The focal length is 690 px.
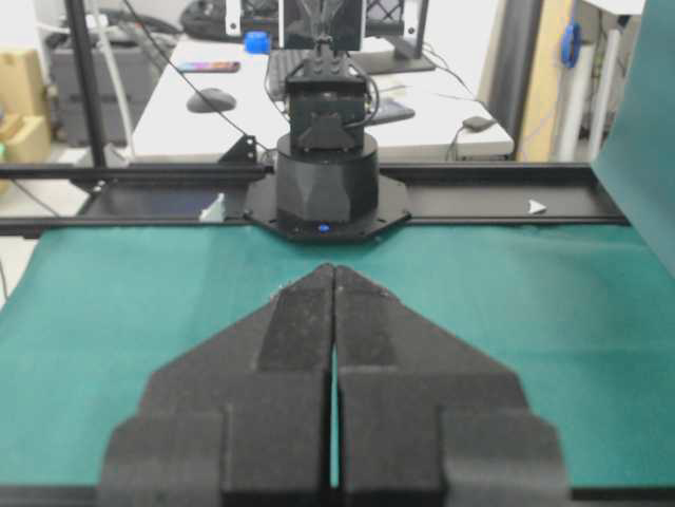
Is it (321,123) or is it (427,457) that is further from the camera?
(321,123)

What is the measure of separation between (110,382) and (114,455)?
518 mm

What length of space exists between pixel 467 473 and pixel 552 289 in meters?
0.657

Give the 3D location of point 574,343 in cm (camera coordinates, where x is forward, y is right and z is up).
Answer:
(62.5, 22.0, -7.3)

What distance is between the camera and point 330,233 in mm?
752

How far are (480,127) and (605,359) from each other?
0.610m

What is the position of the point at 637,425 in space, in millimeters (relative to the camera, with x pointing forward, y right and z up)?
(537, 238, -127)

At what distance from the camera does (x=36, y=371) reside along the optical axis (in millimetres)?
576

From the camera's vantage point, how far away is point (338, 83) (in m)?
0.716

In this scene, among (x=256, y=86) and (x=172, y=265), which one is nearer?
(x=172, y=265)

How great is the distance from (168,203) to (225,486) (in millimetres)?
805

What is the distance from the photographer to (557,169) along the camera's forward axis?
936 millimetres

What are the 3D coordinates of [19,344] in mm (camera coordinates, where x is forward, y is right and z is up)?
(606, -278, -72)

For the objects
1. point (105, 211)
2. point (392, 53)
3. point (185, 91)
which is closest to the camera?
point (105, 211)

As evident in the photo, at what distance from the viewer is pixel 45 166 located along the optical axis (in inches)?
35.86

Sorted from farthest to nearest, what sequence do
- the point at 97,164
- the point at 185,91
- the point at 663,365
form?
the point at 185,91 > the point at 97,164 > the point at 663,365

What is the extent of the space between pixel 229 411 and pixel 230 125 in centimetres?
107.2

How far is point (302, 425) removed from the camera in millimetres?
88

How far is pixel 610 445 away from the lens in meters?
0.518

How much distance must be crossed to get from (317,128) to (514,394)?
2.175 ft

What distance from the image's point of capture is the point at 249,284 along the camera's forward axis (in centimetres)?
69.6

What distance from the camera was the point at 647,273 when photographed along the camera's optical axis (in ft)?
2.401

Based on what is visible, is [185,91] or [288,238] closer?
[288,238]
